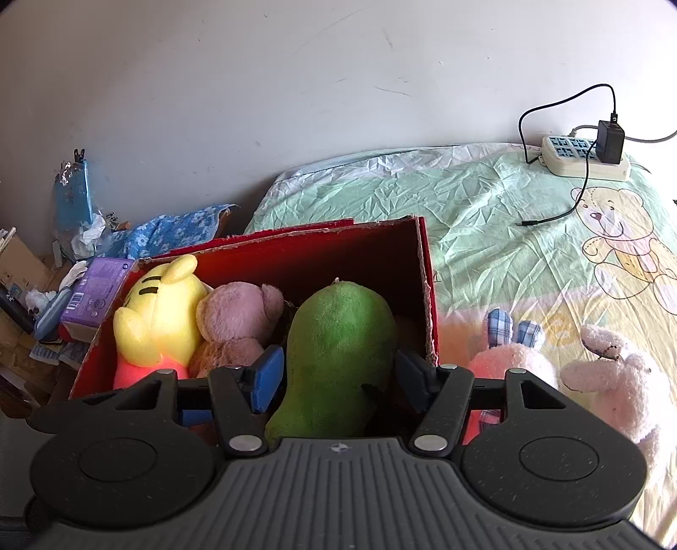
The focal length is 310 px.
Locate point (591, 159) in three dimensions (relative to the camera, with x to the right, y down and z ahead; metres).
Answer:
(0.402, -0.184, 0.364)

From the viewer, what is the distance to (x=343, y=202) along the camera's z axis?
1.599 ft

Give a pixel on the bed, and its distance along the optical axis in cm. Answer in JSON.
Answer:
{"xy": [487, 220], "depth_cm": 38.2}

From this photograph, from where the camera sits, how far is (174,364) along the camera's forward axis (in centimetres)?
21.8

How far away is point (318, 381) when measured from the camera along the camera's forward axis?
0.175 meters

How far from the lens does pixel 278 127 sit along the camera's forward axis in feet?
1.812

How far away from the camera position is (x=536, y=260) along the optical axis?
12.42 inches

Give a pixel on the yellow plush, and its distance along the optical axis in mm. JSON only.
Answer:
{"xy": [161, 309], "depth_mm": 210}

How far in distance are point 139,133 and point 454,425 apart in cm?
80.7

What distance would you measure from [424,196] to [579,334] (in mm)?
292

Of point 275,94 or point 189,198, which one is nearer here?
point 275,94

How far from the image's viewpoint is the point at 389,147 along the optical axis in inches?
21.66

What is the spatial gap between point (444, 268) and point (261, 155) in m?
0.449

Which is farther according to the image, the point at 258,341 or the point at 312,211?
the point at 312,211

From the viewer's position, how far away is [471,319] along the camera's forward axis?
293 millimetres

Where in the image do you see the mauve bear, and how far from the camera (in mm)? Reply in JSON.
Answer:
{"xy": [237, 317], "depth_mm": 220}

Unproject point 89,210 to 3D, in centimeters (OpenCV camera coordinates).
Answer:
(-68.3, -17.4, 64.8)

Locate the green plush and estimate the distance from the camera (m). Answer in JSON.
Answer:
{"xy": [339, 339], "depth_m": 0.180}

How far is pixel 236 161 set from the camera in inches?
24.47

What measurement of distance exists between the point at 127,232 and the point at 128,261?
361mm

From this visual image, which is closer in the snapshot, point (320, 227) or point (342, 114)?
point (320, 227)
